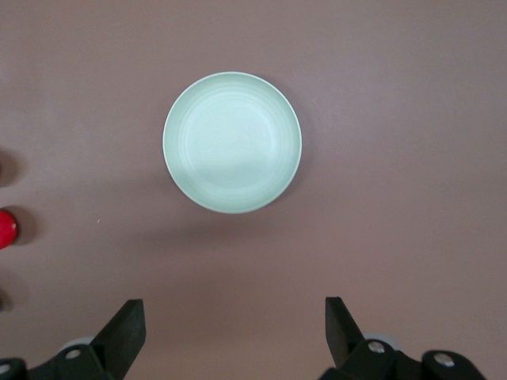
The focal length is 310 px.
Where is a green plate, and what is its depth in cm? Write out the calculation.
Pixel: (231, 138)
Opposite edges: (232, 72), (232, 212)
Size in pixels = 212 - 72 = 140 px
Real size ~ 22.8 cm
Depth = focal length * real size / size in pixels = 310 * 22.8 / 140 = 50.5 cm
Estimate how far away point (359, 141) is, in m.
0.510
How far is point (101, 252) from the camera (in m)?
0.561
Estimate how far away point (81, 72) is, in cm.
51.3
